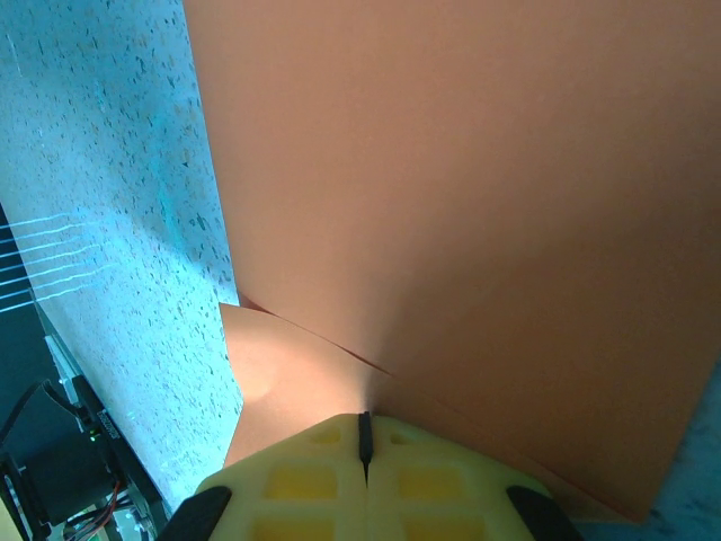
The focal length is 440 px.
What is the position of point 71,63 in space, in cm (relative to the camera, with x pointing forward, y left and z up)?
(16.2, 10.8, 7.9)

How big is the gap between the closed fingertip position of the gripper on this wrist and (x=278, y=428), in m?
0.04

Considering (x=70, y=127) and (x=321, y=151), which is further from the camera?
(x=70, y=127)

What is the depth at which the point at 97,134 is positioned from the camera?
16.7 cm

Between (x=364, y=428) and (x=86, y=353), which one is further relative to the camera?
(x=86, y=353)

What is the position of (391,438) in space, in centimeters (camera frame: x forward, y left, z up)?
(7.9, -0.5, -2.9)

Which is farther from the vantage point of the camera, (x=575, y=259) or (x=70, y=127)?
(x=70, y=127)

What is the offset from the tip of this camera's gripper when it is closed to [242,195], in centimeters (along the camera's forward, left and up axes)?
(0.8, 2.9, 5.3)

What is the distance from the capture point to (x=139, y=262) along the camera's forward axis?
18.0 centimetres

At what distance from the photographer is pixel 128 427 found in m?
0.35

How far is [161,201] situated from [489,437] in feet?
0.40

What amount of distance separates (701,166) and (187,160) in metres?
0.11

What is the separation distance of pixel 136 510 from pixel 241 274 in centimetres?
38.3

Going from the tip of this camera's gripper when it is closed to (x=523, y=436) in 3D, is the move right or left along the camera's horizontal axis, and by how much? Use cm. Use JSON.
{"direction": "right", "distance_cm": 2.3}

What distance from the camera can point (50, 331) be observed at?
22.41 inches

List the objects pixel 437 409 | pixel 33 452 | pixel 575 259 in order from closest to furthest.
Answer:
pixel 575 259 < pixel 437 409 < pixel 33 452

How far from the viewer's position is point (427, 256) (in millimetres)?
68

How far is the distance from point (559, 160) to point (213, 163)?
0.08m

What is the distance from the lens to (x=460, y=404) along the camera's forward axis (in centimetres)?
7.2

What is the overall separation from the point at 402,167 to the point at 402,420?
4.8cm

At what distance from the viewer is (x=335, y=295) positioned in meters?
0.09

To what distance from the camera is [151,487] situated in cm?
35.7

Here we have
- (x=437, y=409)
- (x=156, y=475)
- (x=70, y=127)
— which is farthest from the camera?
(x=156, y=475)

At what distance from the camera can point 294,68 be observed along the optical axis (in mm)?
75

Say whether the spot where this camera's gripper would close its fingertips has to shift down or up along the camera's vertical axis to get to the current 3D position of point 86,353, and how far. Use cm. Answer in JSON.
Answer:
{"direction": "down", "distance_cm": 3.5}

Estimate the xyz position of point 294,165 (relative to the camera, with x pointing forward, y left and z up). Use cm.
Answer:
(8.4, 1.3, 2.1)

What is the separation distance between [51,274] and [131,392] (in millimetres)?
179
